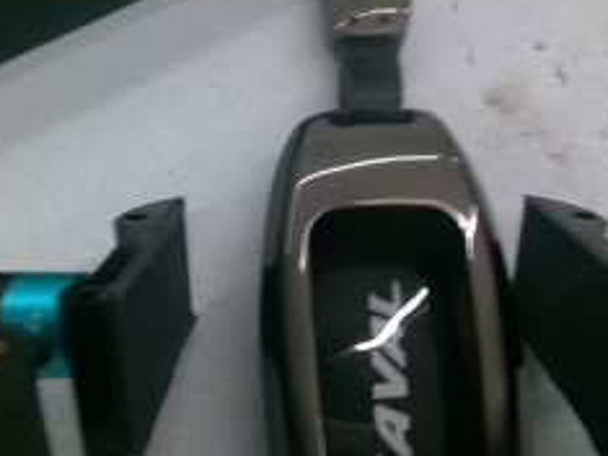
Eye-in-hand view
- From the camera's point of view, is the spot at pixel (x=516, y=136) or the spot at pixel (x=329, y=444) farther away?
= spot at pixel (x=516, y=136)
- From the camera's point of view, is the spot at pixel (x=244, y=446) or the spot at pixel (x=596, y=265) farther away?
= spot at pixel (x=244, y=446)
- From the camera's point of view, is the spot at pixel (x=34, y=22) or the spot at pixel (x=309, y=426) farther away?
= spot at pixel (x=34, y=22)
